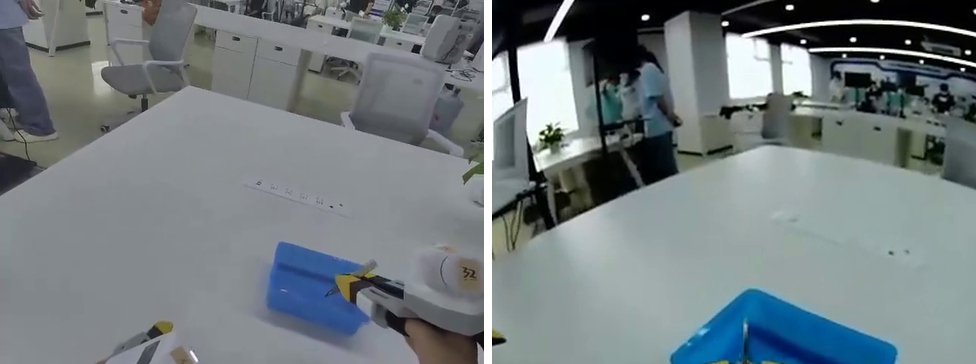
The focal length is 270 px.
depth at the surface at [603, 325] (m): 0.29
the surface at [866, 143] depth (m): 2.28
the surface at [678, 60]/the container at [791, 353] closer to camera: container at [791, 353]
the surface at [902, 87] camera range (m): 3.87
